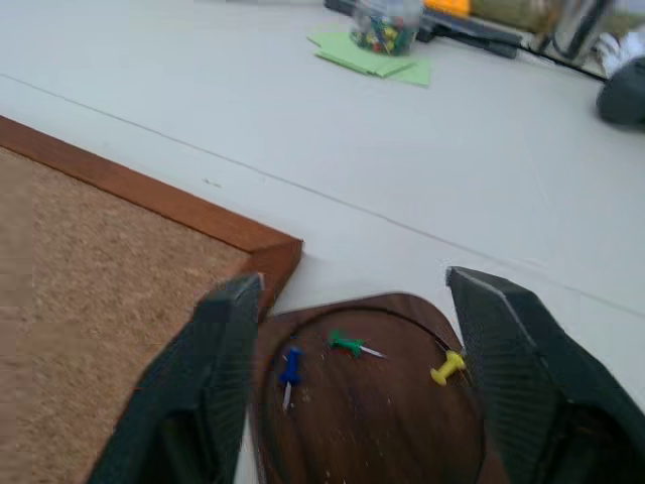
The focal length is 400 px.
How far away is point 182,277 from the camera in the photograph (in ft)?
0.53

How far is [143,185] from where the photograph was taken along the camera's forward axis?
0.642 ft

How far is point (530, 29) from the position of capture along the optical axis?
481 mm

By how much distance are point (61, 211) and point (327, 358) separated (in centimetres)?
14.3

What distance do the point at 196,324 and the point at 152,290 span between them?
9.5 cm

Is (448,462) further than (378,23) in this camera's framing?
No

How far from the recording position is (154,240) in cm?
17.5

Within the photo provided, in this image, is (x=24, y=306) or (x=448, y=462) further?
(x=24, y=306)

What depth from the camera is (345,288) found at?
0.606 feet

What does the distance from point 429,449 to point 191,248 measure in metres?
0.12

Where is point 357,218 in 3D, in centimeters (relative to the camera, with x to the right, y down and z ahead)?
(2.3, -1.3, 21.7)

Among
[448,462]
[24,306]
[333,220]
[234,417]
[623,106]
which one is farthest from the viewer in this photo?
[623,106]

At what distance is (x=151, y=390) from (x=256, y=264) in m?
0.10

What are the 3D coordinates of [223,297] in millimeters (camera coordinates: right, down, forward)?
(-19, 11, 80)

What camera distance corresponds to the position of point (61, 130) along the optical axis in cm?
22.8

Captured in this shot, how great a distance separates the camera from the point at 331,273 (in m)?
0.19

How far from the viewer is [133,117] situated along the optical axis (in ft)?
0.81
